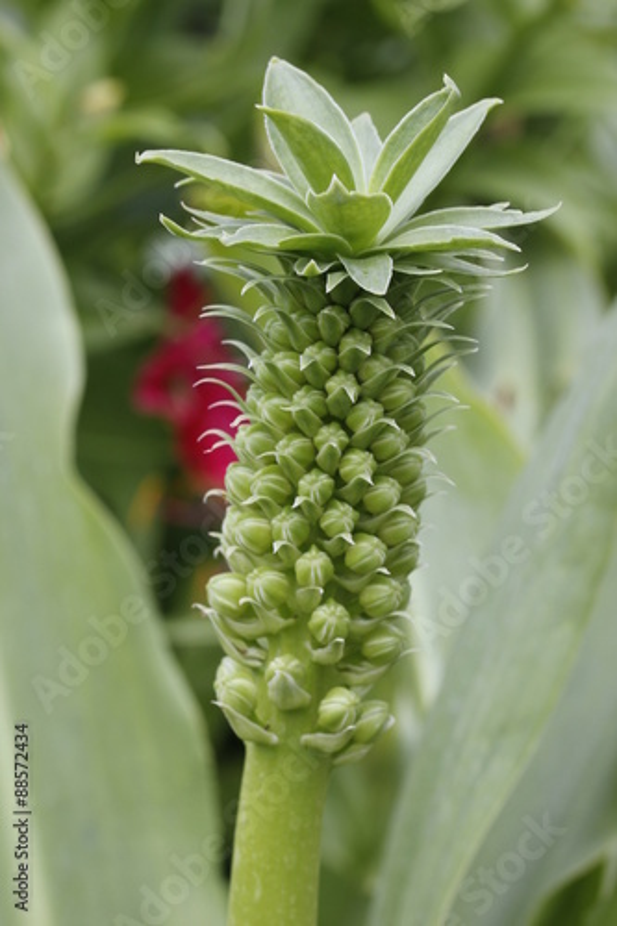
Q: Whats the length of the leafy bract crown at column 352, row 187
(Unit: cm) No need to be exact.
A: My estimate is 8 centimeters.
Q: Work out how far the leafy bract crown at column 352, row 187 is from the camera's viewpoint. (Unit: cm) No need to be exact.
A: Close to 37 centimeters.
